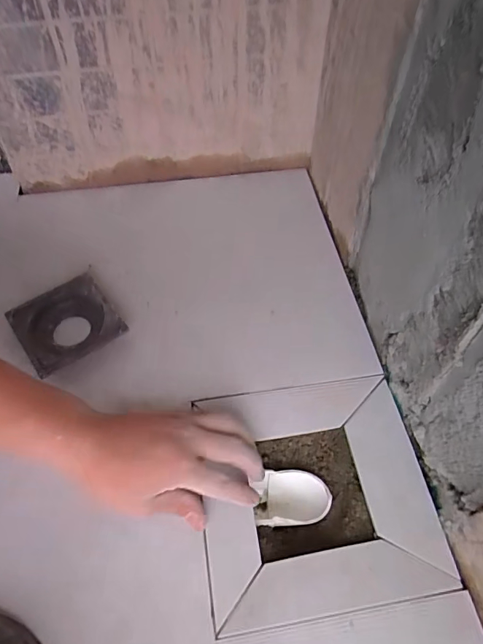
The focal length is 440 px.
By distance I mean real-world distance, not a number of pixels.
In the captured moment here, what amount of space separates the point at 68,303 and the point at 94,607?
0.293 m

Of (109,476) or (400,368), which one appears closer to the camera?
(109,476)

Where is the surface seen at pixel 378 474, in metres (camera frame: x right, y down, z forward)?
(0.128, 0.143, 0.412)

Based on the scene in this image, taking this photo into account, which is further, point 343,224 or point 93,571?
point 343,224

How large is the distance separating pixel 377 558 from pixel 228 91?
1.755ft

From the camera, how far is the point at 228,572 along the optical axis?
0.357m

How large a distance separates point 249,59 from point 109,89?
16.8 centimetres

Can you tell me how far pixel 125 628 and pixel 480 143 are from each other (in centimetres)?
43.0

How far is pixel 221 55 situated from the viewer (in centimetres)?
50.3

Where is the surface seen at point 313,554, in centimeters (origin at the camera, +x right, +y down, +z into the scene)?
(6.0, 19.6, 36.9)

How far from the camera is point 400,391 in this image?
0.429 meters

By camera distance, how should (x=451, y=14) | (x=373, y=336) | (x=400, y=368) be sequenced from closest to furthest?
(x=451, y=14) → (x=400, y=368) → (x=373, y=336)

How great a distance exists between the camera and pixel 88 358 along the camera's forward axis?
453 mm

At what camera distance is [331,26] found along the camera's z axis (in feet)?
1.638

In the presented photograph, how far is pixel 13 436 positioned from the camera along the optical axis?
313 mm

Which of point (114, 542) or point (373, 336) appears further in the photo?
point (373, 336)

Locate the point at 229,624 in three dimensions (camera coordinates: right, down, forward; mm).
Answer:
(-9, 234, 339)

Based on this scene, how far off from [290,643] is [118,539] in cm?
15.9

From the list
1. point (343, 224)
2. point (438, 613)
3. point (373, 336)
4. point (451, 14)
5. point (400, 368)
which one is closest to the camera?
point (451, 14)

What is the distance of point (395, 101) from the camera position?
37.6cm

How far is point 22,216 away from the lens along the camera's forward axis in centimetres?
62.5

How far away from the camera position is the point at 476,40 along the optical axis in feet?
0.878

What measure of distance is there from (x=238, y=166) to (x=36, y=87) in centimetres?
26.9
